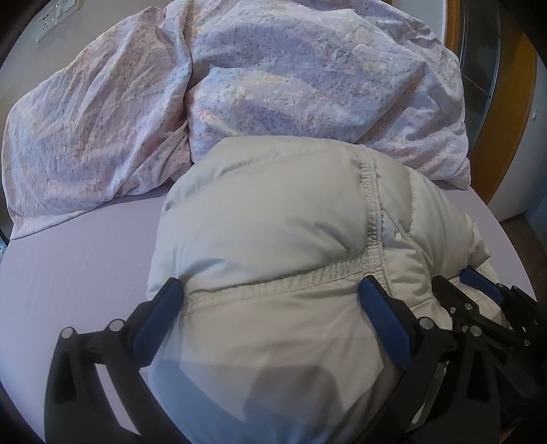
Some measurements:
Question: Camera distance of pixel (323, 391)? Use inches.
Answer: 3.0 in

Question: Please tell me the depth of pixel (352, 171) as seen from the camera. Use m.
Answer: 0.119 m

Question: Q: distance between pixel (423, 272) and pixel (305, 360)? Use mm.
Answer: 95 mm

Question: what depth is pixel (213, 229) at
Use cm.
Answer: 10.9 cm

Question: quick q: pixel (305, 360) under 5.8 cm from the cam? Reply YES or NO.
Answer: NO

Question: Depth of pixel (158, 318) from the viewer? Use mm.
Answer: 79 mm

